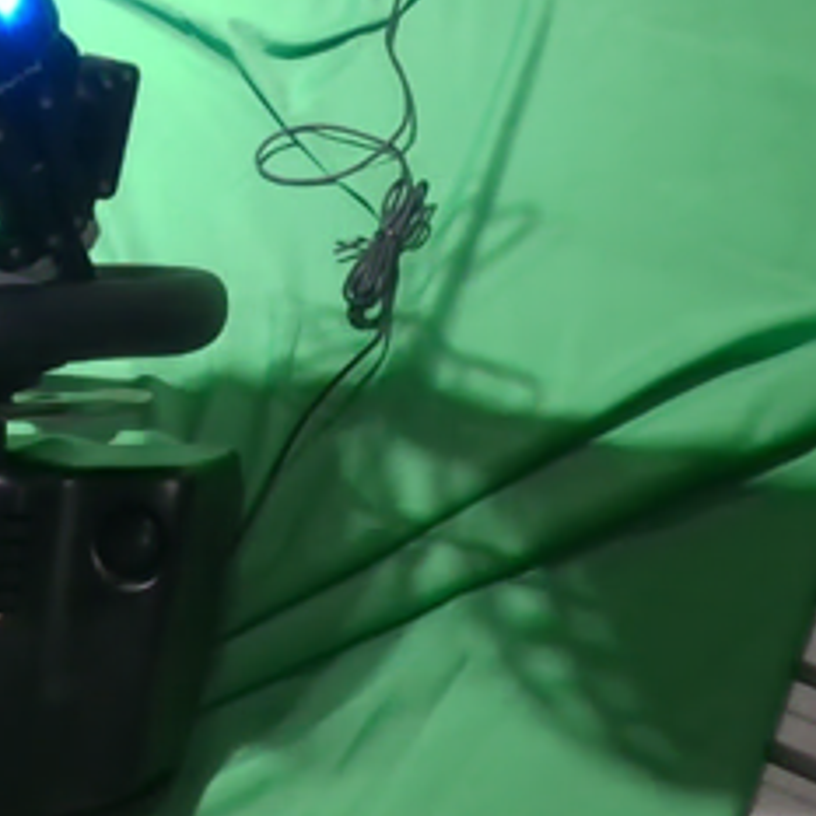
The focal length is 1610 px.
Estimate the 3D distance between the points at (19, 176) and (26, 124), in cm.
2.1
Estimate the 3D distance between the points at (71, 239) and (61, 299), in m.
0.03
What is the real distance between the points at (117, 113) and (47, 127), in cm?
4.1
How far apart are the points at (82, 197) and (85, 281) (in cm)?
4.0
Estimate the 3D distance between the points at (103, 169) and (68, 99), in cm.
3.6
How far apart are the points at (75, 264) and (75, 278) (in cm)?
1.0
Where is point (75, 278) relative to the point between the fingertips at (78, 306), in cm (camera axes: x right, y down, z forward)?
-0.1, -1.2, -0.5
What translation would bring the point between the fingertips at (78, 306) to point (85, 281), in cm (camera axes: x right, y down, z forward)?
0.5, -1.1, -0.9
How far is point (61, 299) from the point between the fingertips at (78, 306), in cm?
1.8
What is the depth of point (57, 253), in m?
0.67
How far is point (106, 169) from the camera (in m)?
0.68
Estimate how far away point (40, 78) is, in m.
0.64
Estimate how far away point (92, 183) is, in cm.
67.8
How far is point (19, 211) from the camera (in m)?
0.64
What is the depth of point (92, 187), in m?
0.68
